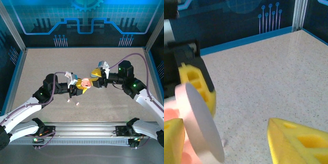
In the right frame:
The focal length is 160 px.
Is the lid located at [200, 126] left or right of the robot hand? Left
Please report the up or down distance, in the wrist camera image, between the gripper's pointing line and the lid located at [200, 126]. 0.3 centimetres down
